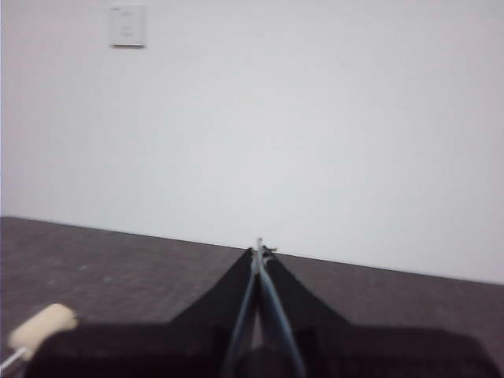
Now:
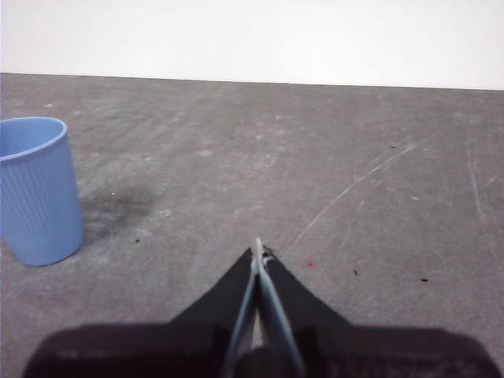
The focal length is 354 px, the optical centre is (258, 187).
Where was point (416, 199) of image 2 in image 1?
out of view
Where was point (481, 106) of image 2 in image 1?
[461, 302]
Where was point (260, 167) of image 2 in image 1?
hidden
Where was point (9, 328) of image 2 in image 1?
out of view
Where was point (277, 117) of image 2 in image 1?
hidden
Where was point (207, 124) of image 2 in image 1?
hidden
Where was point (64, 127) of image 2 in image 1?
hidden
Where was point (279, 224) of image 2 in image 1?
out of view
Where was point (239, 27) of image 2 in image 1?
[256, 209]
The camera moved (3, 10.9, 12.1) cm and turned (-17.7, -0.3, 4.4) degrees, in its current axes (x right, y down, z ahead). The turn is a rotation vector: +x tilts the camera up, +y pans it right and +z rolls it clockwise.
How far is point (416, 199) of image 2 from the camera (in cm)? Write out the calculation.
In image 1: out of view, so can't triangulate
Depth ≈ 37.4 cm
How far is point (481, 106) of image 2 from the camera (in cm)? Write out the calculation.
In image 1: (461, 302)
Lens distortion: small
Without the rotation = (461, 302) rotated by (17.7, 0.3, -4.4) degrees = (459, 174)
Shift in y = 174 − 106 = 68 px
Pixels from centre = 174 − 187 = -13 px
Depth = (focal length × move down − pixels from centre × move ahead) ÷ shift = (354 × 10.9 − (-13) × 12.1) ÷ 68 = (3858.6 − (-157.3)) ÷ 68 = 4015.9 ÷ 68 = 59.1 cm
